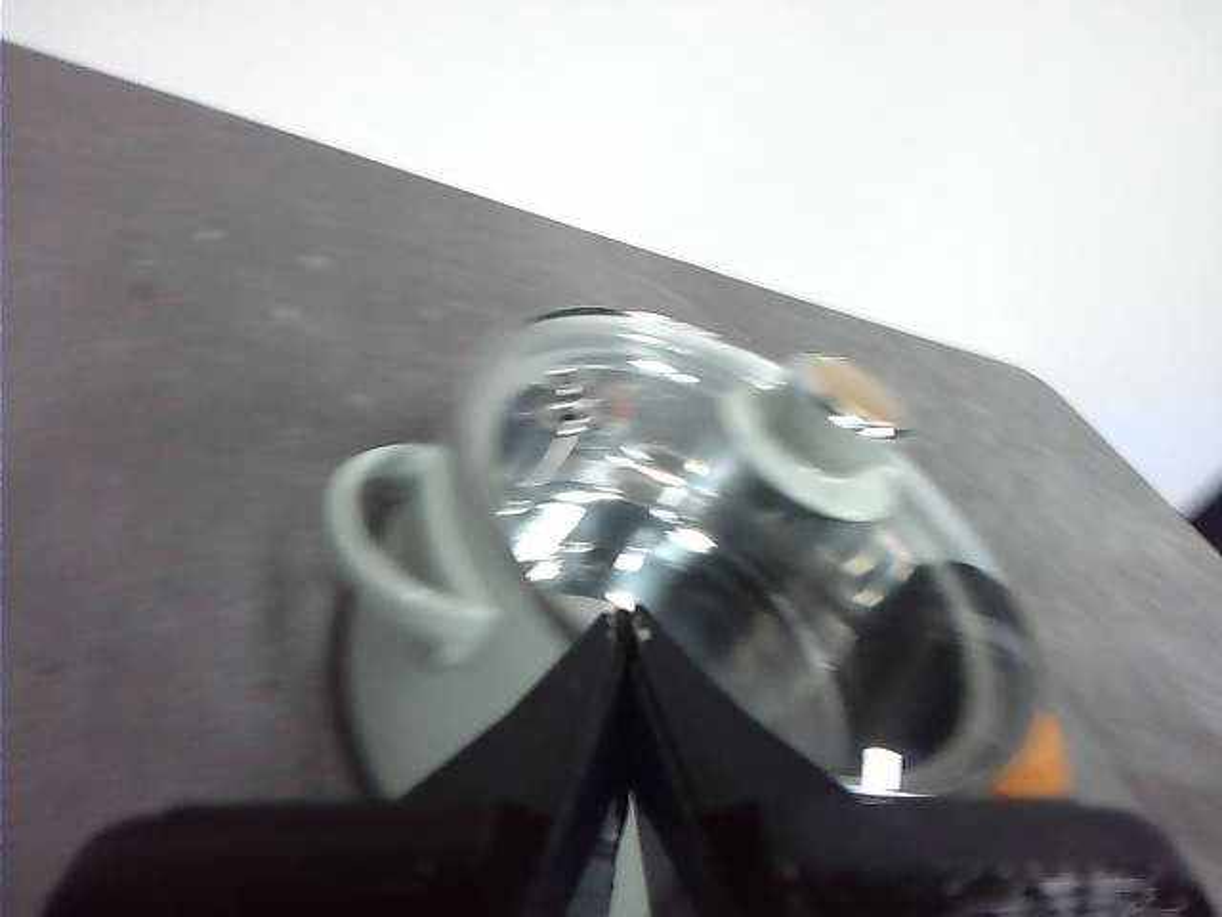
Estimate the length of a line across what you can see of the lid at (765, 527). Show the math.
Physical size: about 24.3 cm
Endpoints: (478, 368), (1031, 674)
Size in pixels = sqrt((1031 - 478)^2 + (674 - 368)^2) = 632 px
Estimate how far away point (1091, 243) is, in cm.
107.0
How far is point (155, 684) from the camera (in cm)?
31.5
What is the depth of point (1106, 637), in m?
0.683
